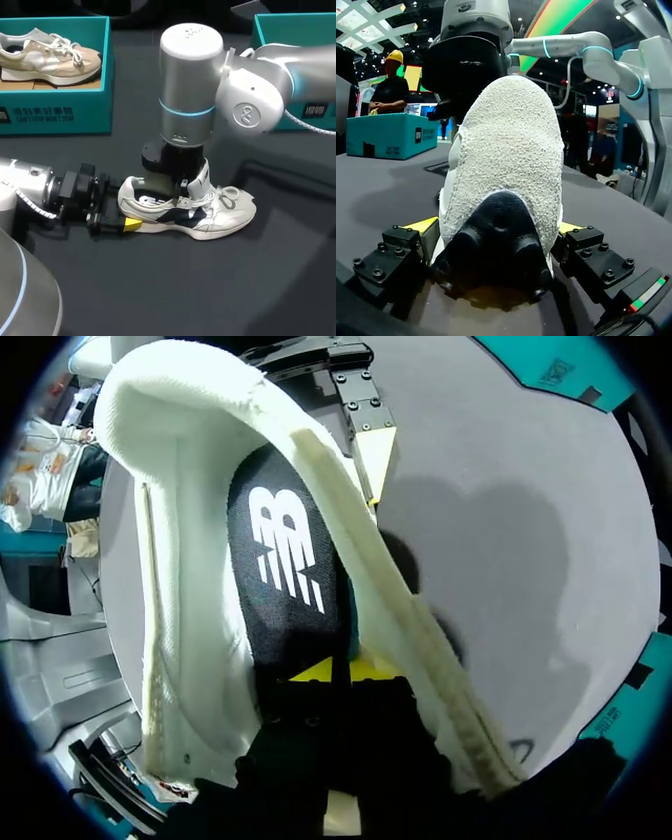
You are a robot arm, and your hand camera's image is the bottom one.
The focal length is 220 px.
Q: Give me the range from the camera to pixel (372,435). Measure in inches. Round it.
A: Pixel (372,435) sits about 3 inches away.
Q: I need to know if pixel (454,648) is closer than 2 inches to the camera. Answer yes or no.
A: No
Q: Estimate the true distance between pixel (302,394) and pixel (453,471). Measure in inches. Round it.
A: Somewhere around 5 inches.
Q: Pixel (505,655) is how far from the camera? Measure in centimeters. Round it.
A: That's 11 centimeters.
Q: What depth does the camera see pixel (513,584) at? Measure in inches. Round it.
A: 4 inches or so.
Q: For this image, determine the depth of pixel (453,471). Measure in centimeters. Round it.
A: Estimated at 12 centimeters.
